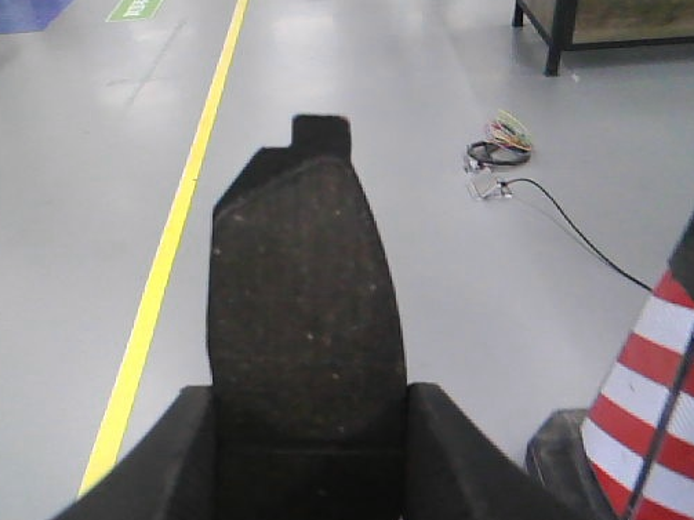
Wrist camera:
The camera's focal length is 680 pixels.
Q1. Please report the distance between the lens and the spot at pixel column 138, row 153. Use metres. No need to be exact.
A1. 2.4

Q2. quick q: the spot at pixel column 258, row 385 under 0.17 metres from the cam? True or false?
A2. True.

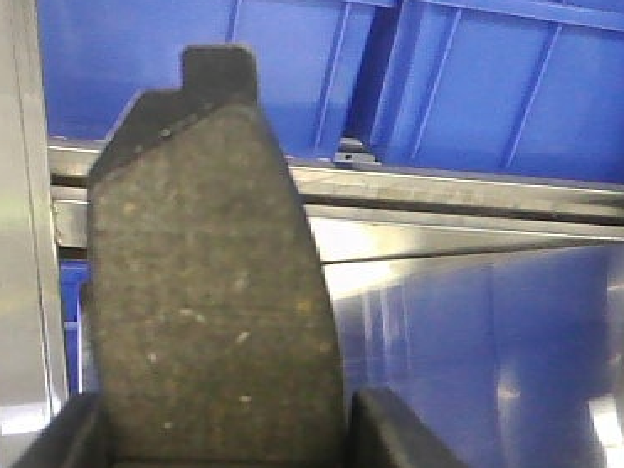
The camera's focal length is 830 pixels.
Q3. Please report the distance between the lens and the spot at pixel column 276, row 7. Use metres. No need to be exact.
A3. 0.7

Q4. quick q: the spot at pixel column 520, row 280 under 2 metres from the cam? True or false?
A4. True.

